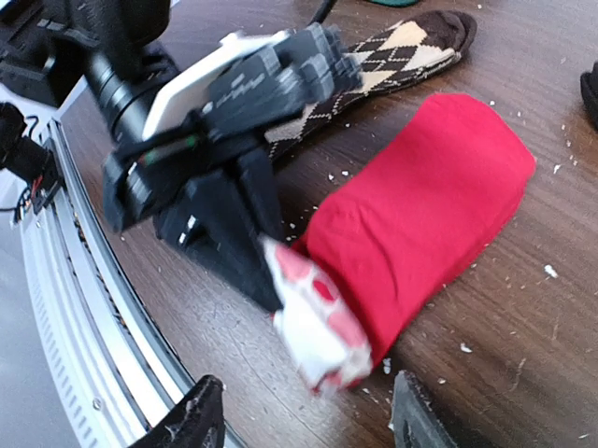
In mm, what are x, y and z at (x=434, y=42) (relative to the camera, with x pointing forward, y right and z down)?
(213, 106, -145)

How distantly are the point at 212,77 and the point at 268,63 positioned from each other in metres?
0.035

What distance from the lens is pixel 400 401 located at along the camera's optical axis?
8.7 cm

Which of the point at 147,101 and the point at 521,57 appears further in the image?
the point at 521,57

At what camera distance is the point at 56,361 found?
0.716ft

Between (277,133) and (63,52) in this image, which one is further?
(277,133)

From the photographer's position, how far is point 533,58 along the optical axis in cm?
19.5

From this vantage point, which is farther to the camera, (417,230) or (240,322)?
(240,322)

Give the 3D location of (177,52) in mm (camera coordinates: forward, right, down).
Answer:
(386, -180, -242)

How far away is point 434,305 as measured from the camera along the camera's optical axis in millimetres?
152

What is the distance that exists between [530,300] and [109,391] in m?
0.287

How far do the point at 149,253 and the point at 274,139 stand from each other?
133 mm

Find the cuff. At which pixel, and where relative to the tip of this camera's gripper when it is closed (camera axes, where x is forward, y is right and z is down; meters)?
(318, 323), offset (0.043, 0.005, -0.010)

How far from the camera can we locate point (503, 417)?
11.4 cm

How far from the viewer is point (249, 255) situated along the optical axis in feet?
0.480

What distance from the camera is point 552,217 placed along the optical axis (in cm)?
14.6

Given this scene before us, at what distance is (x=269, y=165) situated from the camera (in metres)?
0.161

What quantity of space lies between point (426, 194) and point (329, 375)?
0.109 m
